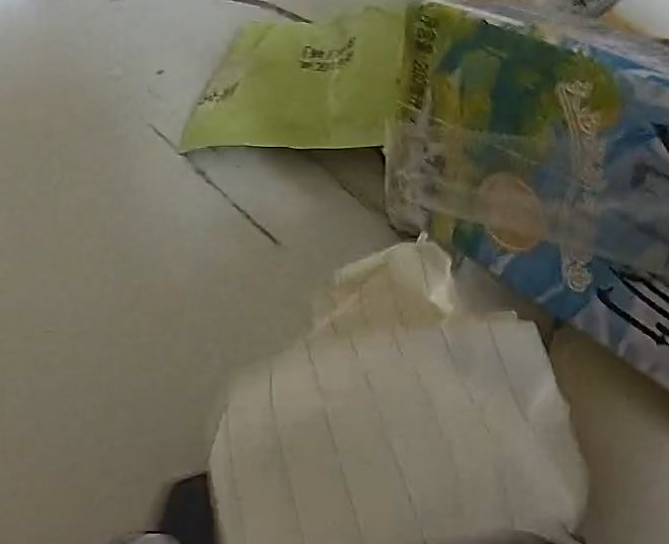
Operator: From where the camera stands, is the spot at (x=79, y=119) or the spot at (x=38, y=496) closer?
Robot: the spot at (x=38, y=496)
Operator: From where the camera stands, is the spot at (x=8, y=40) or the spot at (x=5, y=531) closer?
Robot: the spot at (x=5, y=531)
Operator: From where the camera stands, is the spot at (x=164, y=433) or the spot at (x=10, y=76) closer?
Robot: the spot at (x=164, y=433)
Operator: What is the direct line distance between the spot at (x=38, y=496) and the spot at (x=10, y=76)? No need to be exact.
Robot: 0.24 meters
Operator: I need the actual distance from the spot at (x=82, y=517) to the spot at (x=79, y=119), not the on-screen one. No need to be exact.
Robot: 0.19 meters
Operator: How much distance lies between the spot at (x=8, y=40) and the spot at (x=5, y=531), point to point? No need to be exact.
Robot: 0.29 meters
